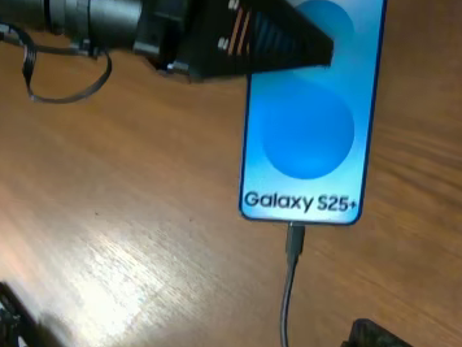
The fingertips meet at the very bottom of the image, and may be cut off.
Figure out the distance from the fingertips to the phone at (309, 103). (Unit: mm) Tell me briefly.
186 millimeters from the fingertips.
